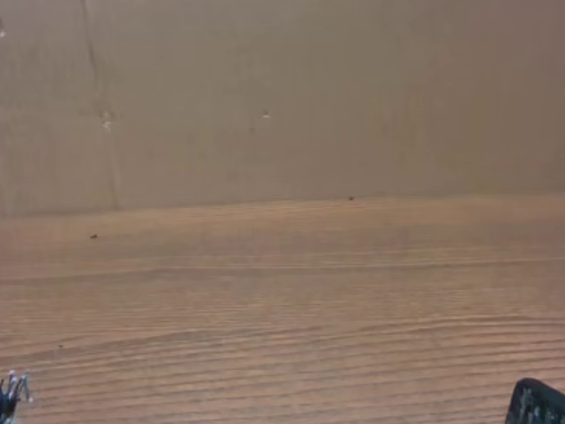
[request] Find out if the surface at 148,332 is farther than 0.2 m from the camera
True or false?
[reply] True
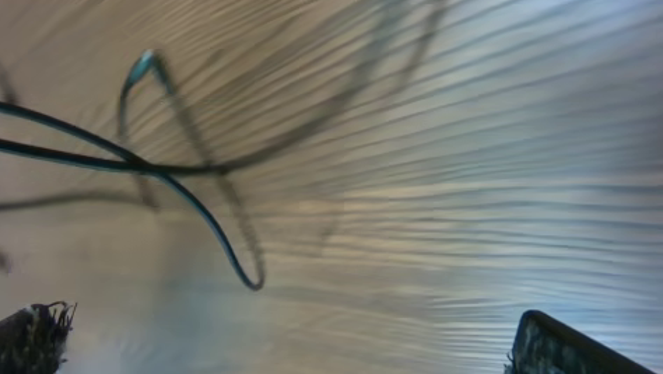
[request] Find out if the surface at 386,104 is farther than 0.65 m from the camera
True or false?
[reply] False
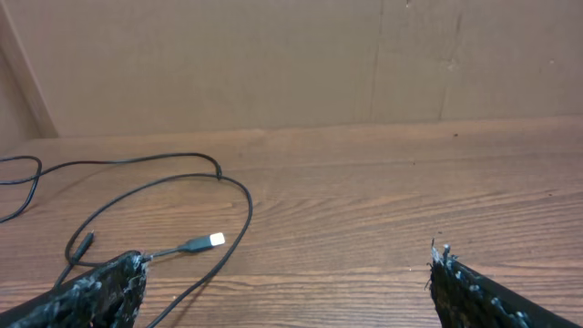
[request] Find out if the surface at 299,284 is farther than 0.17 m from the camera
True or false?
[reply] True
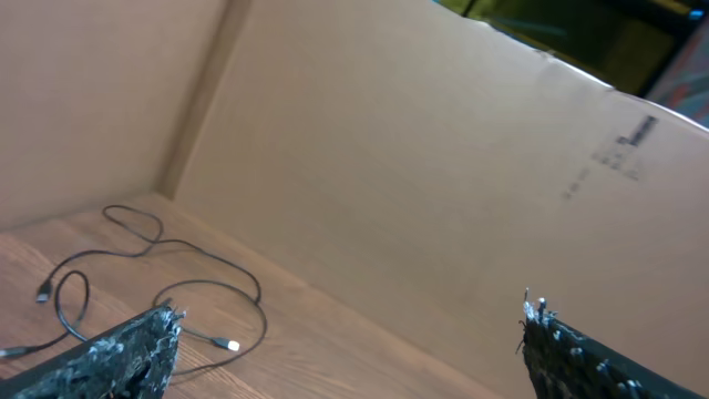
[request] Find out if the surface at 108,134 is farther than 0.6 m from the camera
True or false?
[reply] True
